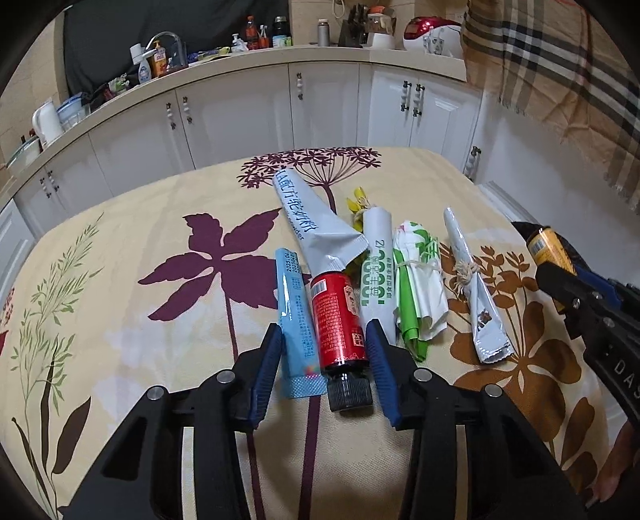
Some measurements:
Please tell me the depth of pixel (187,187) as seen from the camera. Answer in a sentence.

In camera coordinates, pixel (187,187) has a depth of 24.6 cm.

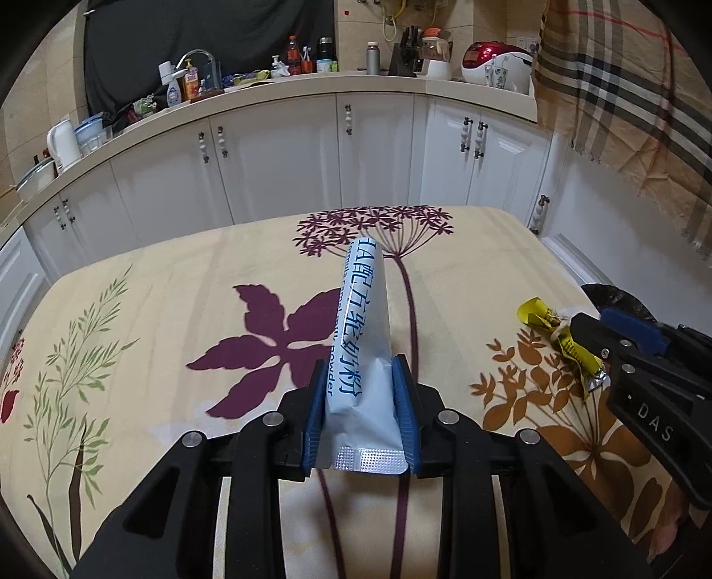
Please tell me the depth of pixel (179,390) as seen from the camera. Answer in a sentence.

In camera coordinates, pixel (179,390) has a depth of 14.5 cm.

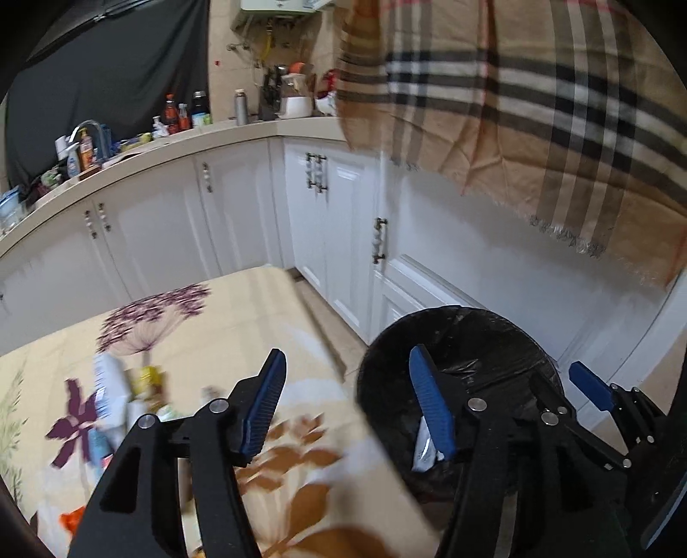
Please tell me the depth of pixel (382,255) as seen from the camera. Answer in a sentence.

In camera coordinates, pixel (382,255) has a depth of 62.4 cm.

